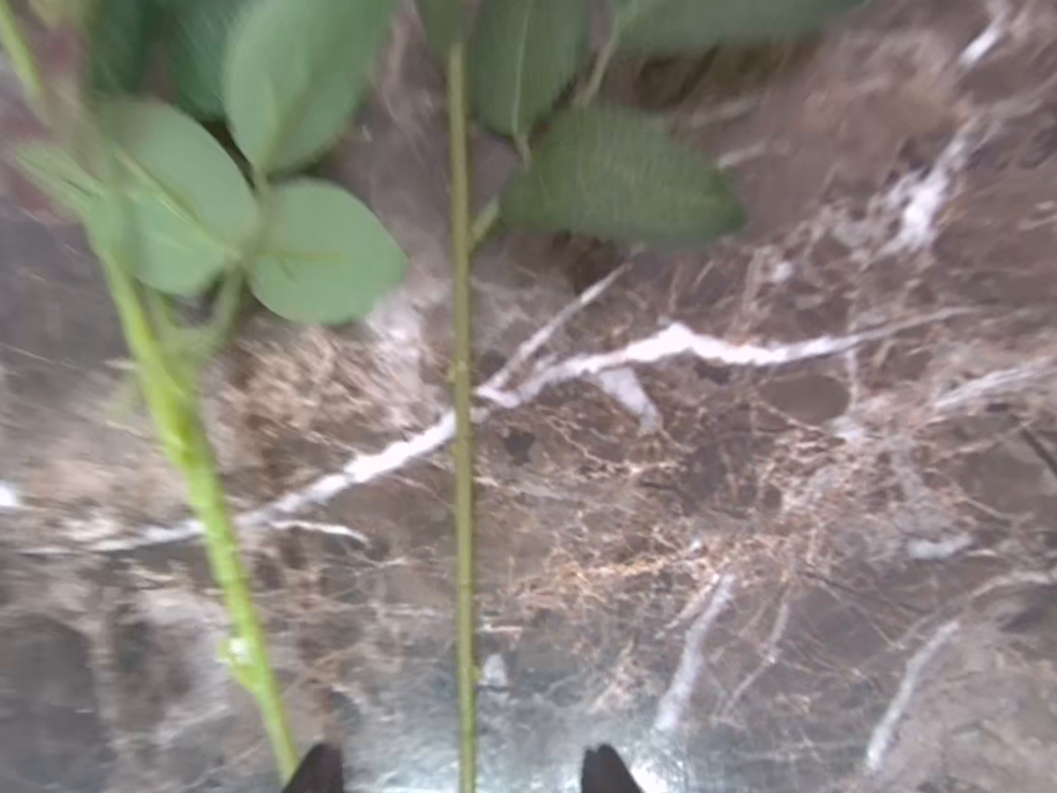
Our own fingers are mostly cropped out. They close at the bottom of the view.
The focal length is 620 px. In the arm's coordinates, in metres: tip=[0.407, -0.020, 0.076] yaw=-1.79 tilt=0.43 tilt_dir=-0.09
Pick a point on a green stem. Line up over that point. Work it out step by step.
Green stem: at (465, 710)
Where the gripper would land: (474, 621)
Offset right in the image: about -0.002 m
Offset up in the image: about -0.023 m
Image right, in the arm's axes = (cos(yaw), sin(yaw)) = (cos(-1.79), sin(-1.79)) = (-0.217, -0.976)
Image up, in the arm's axes = (-sin(yaw), cos(yaw)) = (0.976, -0.217)
Move = offset right * image right + offset up * image up = -0.002 * (-0.217, -0.976) + (-0.023) * (0.976, -0.217) = (-0.022, 0.007) m
Target = tip + move = (0.407, -0.020) + (-0.022, 0.007) = (0.385, -0.013) m
Distance to move = sqrt((-0.022)^2 + 0.007^2) = 0.023 m
Already lined up (within 0.02 m)? 0.023 >= 0.02, so no
